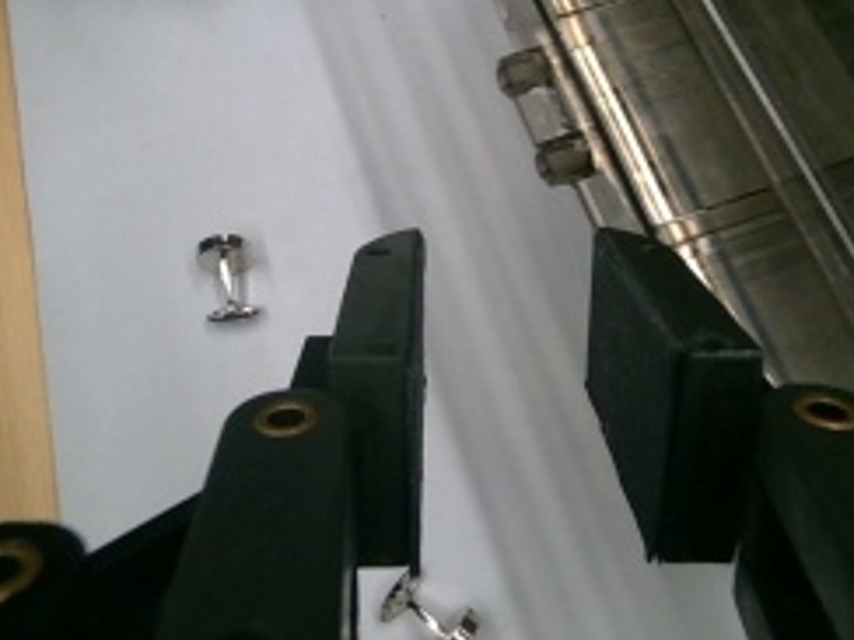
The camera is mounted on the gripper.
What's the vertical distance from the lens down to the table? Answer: 24.6 centimeters
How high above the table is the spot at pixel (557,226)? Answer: 0.0 centimeters
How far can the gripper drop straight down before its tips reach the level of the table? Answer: 13.9 centimeters
